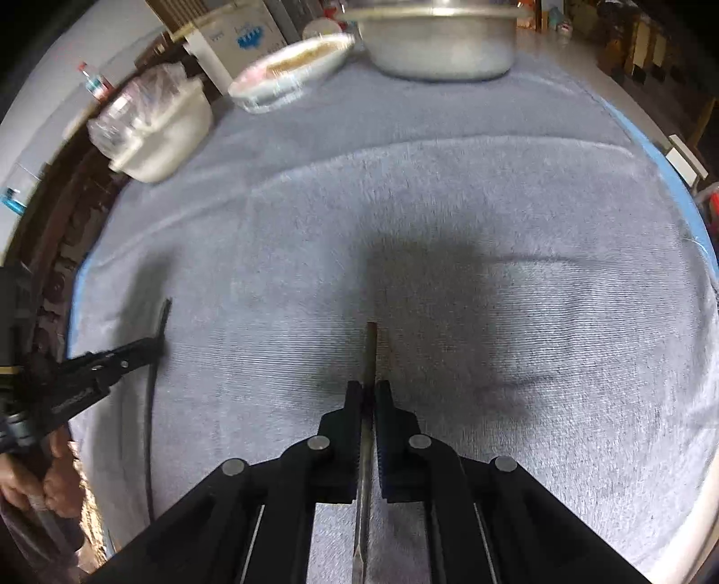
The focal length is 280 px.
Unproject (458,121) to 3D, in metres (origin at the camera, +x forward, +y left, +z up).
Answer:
(0.172, -0.076, 0.157)

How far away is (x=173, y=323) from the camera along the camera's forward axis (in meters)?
0.18

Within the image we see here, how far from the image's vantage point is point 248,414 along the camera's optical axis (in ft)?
0.47

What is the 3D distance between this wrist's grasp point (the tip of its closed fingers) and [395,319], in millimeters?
39

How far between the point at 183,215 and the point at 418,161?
230 millimetres

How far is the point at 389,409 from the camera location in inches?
3.81

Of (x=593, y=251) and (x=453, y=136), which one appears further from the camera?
(x=453, y=136)

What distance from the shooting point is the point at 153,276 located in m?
0.21

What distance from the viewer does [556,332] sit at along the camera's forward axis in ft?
0.38

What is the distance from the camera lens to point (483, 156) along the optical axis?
0.510ft

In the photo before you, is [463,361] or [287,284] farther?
[287,284]

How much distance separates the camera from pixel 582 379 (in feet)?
0.34

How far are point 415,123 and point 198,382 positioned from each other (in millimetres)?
253

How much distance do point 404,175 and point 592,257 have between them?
0.430 ft

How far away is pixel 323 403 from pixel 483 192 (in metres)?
0.15

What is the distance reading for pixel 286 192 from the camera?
18.8 centimetres

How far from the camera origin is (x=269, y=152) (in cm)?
21.4

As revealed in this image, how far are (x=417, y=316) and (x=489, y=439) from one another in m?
0.07

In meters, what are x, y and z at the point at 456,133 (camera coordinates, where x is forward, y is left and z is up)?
(0.168, -0.070, 0.140)

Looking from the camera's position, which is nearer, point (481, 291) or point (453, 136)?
point (481, 291)

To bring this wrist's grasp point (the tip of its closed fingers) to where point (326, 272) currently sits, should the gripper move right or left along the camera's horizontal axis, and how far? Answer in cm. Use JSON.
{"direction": "left", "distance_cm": 2.3}

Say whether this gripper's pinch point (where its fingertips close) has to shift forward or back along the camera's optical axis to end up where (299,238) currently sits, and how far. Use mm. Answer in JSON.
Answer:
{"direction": "forward", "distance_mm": 40}

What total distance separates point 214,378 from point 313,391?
7.2 centimetres

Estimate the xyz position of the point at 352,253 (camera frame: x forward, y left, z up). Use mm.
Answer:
(156, 7, 36)

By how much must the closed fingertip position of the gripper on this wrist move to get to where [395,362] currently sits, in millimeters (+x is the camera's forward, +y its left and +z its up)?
(3, -14, 14)
